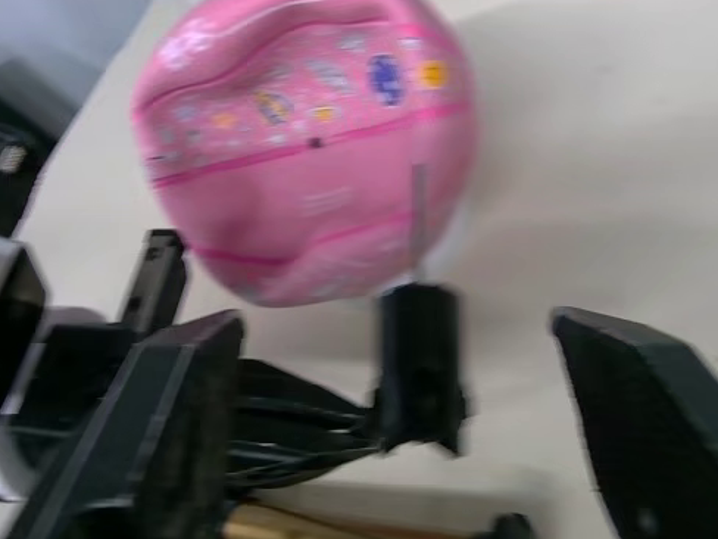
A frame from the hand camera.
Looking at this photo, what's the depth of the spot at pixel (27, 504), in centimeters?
6.0 cm
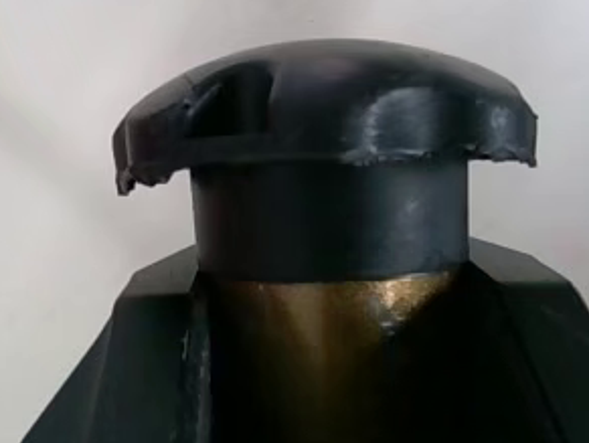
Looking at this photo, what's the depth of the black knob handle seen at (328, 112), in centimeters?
6.7 cm
